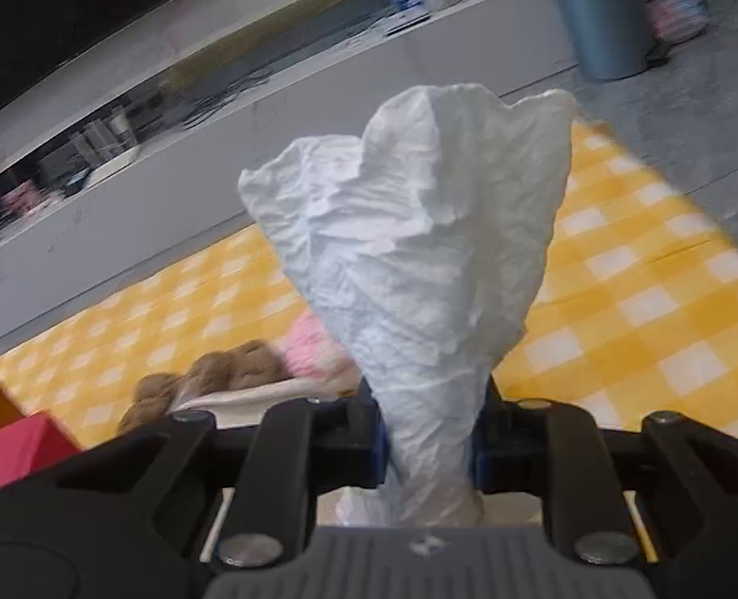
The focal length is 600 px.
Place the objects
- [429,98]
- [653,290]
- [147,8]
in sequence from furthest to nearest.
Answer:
[147,8] → [653,290] → [429,98]

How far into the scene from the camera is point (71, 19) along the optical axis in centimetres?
154.5

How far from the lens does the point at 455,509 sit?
102 millimetres

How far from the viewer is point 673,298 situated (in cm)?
31.2

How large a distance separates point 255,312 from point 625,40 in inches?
53.45

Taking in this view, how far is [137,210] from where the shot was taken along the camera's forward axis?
1.76 meters

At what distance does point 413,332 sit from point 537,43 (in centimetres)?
172.4

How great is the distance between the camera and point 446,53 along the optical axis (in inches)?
62.40

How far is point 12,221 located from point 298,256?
224.5 cm

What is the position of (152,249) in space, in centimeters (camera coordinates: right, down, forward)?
(-68.6, -14.4, 183.2)

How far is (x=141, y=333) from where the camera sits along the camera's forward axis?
562mm

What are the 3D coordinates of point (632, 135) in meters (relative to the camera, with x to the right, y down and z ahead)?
(0.577, -0.354, 1.215)

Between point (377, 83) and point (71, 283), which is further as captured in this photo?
point (71, 283)

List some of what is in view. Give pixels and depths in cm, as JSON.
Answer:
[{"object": "yellow checked cloth", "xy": [644, 316], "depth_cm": 31.4}]

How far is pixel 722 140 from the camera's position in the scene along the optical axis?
1.05 metres

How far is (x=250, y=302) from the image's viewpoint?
51.4cm

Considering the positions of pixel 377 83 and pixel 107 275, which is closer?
pixel 377 83

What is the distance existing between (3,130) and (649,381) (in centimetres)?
217.0
